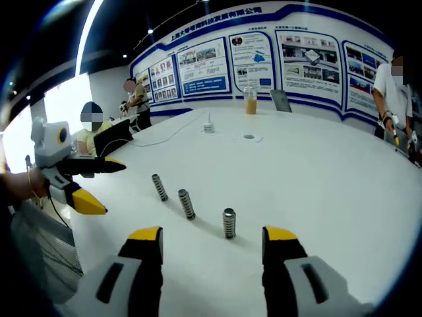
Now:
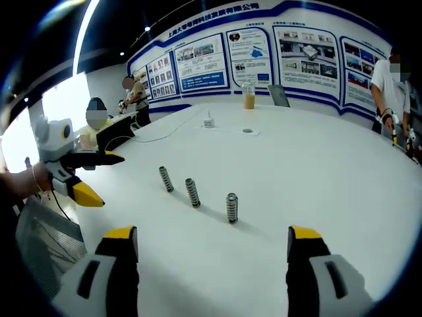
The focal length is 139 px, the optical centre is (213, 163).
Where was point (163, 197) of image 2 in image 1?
[157, 207]
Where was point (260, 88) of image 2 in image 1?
[262, 93]
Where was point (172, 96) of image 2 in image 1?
[174, 99]
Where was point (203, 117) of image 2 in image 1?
[203, 122]
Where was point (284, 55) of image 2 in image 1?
[286, 59]
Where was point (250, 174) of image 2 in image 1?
[250, 184]
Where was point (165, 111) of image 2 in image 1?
[166, 115]
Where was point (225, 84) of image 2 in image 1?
[227, 89]
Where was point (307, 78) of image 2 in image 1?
[309, 83]
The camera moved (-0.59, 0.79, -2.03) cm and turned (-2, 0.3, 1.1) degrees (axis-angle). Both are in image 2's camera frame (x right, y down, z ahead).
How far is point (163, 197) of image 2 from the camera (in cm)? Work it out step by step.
Same point in image 1: (157, 207)
Lens distortion: too large to triangulate
Depth ≈ 26.5 cm
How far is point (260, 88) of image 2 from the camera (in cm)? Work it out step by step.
Same point in image 1: (262, 93)
Lens distortion: too large to triangulate
Depth ≈ 186.6 cm
